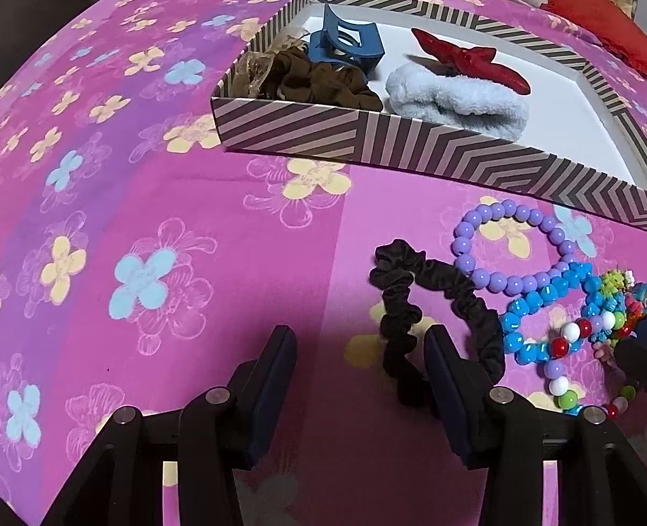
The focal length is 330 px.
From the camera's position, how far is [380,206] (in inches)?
6.41

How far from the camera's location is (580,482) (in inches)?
1.74

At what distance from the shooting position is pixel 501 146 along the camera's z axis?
0.453 ft

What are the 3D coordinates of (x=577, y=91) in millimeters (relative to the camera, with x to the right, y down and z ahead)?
(280, -193, 246)

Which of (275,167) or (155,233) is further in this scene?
(275,167)

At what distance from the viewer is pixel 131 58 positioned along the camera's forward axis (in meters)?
0.254

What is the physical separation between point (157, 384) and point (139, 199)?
0.341 ft

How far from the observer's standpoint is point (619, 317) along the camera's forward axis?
0.369ft

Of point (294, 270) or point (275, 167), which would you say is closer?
point (294, 270)

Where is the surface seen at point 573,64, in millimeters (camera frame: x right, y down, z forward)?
(279, -228, 239)

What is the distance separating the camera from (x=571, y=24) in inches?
13.46

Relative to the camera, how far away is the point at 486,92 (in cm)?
15.0

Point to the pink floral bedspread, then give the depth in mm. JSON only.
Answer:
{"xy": [95, 189], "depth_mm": 169}

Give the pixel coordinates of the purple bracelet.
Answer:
(515,248)

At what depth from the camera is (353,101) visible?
161mm

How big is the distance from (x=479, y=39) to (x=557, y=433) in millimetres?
361

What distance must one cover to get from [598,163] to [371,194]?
0.677ft

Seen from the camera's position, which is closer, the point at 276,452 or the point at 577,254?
the point at 276,452

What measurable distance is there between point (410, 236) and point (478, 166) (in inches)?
2.19
